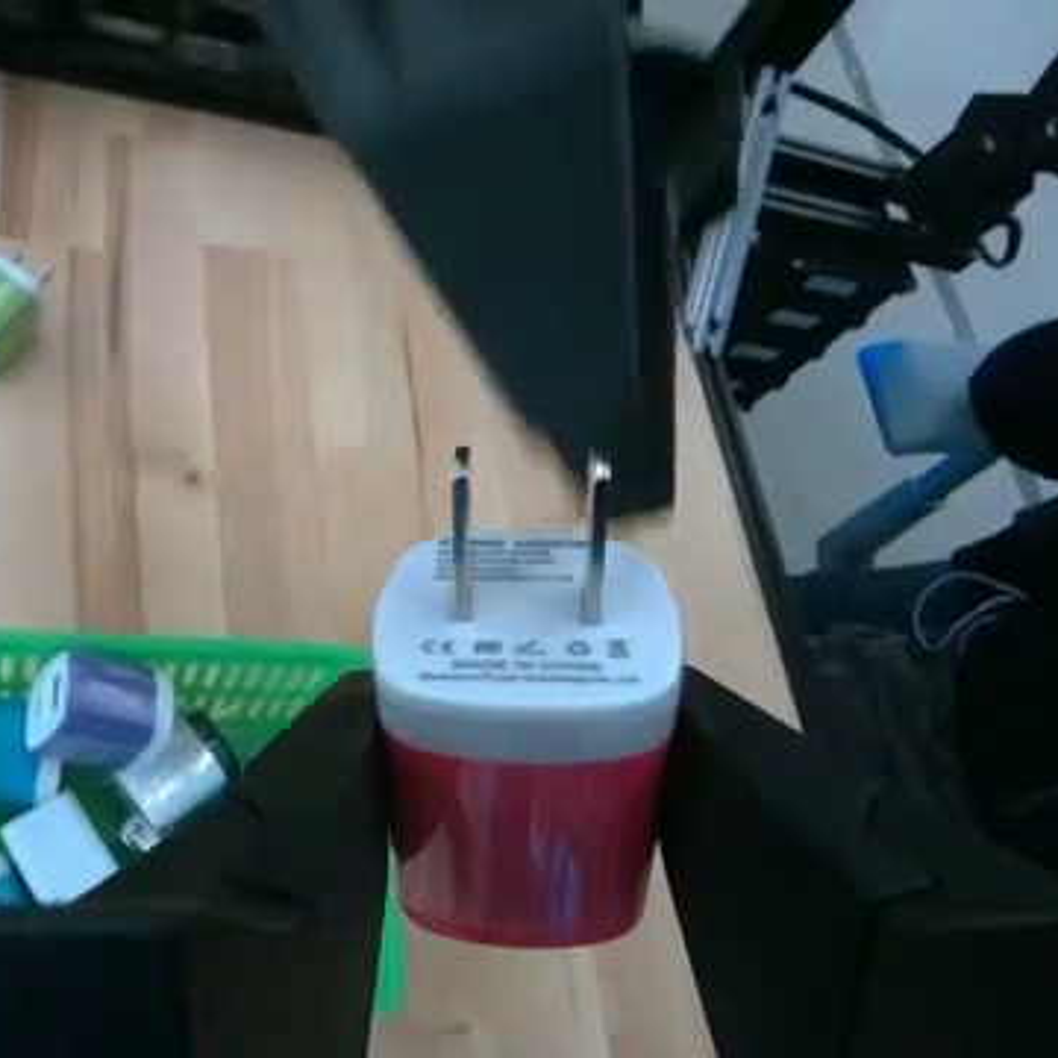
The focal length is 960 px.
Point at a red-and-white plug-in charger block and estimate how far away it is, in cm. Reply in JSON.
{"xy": [527, 650], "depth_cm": 8.7}
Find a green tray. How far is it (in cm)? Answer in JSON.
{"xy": [251, 680], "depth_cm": 32.4}
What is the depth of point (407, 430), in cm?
44.2
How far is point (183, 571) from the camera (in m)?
0.371
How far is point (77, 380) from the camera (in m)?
0.386
